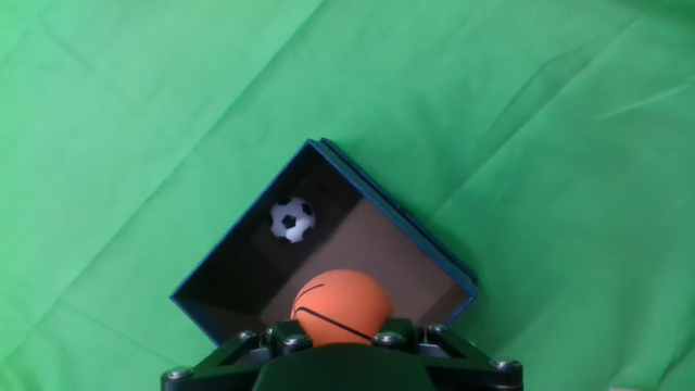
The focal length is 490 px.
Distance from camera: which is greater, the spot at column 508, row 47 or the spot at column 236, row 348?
the spot at column 508, row 47
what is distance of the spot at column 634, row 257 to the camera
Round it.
36 cm
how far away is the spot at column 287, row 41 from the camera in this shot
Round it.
39 cm
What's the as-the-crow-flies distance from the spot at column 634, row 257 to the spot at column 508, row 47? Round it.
18 cm
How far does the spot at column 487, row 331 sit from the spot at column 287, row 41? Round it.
28 cm
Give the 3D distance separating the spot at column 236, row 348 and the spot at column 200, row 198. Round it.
28 cm
